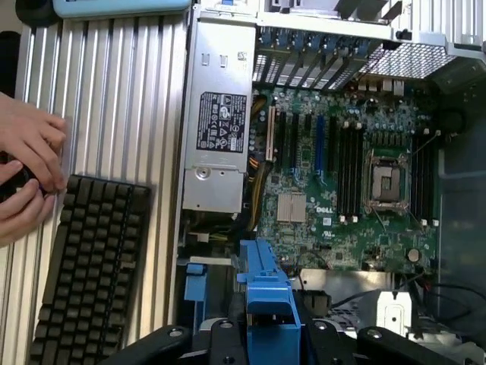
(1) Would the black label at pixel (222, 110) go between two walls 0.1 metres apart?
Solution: Yes.
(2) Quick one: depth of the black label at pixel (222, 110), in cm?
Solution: Approximately 32.7 centimetres.
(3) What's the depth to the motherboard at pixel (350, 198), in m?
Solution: Approximately 0.481 metres.
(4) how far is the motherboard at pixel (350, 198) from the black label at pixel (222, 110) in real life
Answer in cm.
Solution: Approximately 27.0 centimetres.
